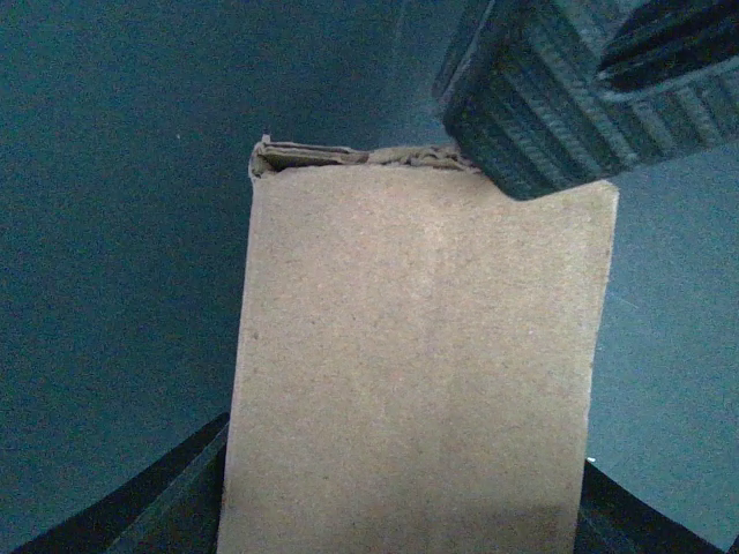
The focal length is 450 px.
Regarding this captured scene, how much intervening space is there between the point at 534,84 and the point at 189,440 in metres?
0.073

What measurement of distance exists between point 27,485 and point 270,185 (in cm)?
16.0

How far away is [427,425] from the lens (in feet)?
0.217

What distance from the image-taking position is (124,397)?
15.7cm

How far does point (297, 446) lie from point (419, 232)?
0.037 meters

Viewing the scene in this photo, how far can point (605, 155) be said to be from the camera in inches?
2.06

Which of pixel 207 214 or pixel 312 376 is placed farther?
pixel 207 214

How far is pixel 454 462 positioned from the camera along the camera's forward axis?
2.60 inches

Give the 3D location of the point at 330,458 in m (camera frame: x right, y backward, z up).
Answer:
(-0.006, -0.067, -0.026)

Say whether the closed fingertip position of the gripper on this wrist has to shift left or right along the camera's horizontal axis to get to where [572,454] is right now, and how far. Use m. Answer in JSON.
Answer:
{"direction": "right", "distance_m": 0.029}

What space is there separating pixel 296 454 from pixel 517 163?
0.051m

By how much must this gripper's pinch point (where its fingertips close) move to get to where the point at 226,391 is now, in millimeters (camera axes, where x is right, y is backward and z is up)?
(-51, -63, -6)

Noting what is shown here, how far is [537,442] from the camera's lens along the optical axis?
66mm

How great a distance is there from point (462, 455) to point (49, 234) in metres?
0.158

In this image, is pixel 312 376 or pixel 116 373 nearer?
pixel 312 376

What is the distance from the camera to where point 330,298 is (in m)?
0.067

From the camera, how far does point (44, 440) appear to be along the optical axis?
0.511 feet

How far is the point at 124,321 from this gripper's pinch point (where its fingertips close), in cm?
10.7

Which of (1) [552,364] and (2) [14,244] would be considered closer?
(1) [552,364]

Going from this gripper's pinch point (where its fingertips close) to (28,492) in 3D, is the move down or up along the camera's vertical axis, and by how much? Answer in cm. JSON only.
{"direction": "down", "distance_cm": 4.1}

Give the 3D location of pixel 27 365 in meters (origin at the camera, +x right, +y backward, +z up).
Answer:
(-0.119, -0.155, -0.029)

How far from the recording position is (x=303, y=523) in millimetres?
68

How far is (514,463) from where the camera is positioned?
0.066m

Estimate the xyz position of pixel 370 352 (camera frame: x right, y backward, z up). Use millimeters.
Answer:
(0, -67, -11)

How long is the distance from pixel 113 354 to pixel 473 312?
0.140m
